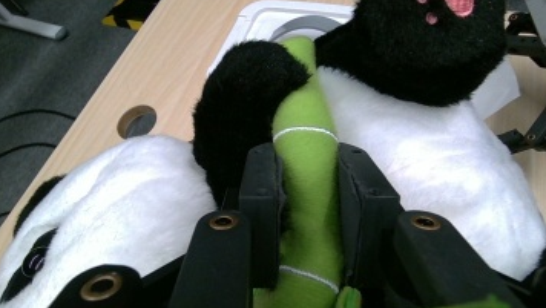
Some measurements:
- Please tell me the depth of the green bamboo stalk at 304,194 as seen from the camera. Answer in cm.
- 9.3 centimeters
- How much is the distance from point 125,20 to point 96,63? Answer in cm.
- 27.0 centimeters
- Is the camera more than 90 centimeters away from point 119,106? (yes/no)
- No
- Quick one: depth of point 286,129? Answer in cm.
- 10.3 centimeters
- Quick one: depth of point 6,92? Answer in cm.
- 144.3 centimeters
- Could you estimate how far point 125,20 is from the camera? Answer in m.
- 1.560 meters
